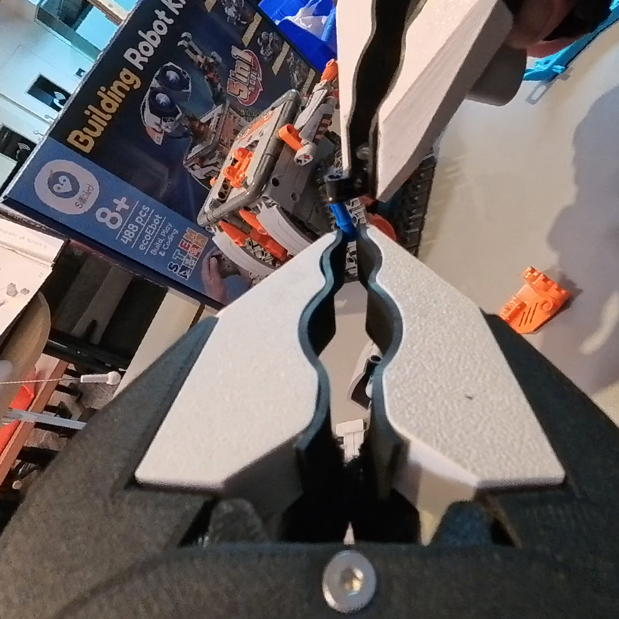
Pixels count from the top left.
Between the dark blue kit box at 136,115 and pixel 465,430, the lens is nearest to pixel 465,430.
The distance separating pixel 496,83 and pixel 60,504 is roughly 162 millimeters.
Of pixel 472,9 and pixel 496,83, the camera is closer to pixel 472,9.
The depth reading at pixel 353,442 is 261 millimeters.
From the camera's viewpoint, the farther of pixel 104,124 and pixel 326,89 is pixel 104,124.
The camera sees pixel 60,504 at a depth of 67 millimeters.
